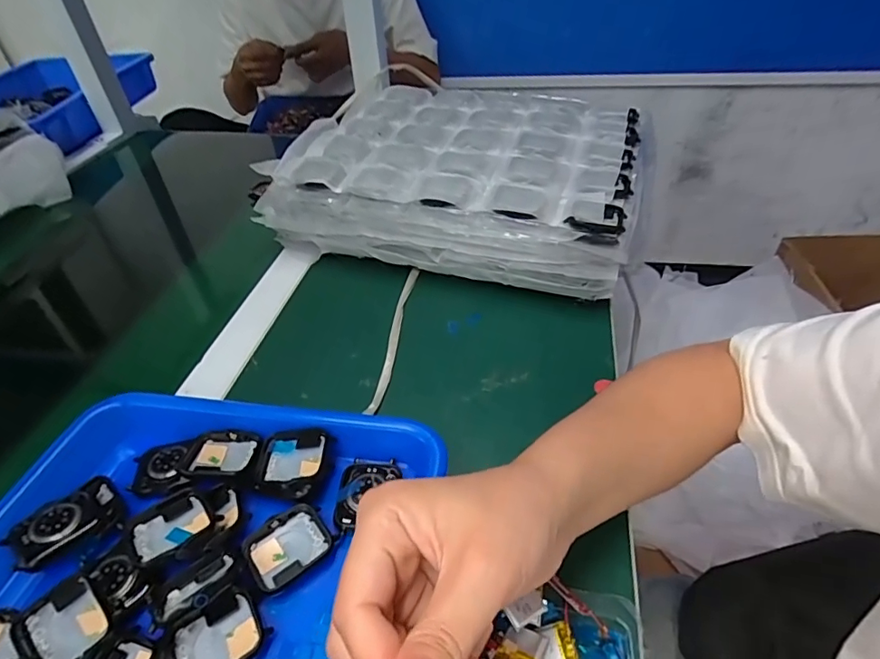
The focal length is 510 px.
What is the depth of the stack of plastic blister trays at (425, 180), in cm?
53.4
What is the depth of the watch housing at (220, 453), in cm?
31.6
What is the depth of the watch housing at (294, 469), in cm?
30.8
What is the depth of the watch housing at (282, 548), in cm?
27.6
